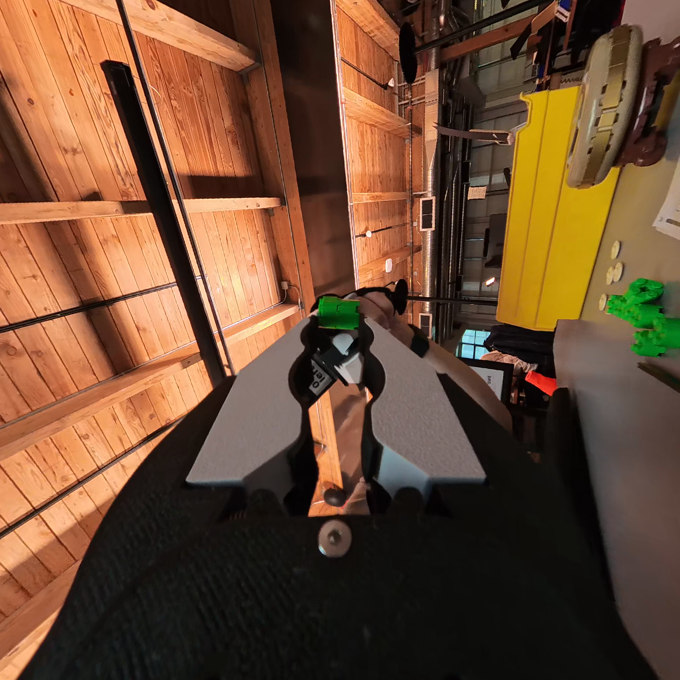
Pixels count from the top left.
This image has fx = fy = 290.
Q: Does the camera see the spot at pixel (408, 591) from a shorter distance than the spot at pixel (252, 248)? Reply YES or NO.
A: YES
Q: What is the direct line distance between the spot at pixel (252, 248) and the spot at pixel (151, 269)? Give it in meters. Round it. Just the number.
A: 1.1
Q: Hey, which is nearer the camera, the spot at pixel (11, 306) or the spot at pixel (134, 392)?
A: spot at pixel (11, 306)
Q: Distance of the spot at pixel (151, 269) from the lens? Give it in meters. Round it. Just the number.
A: 2.4
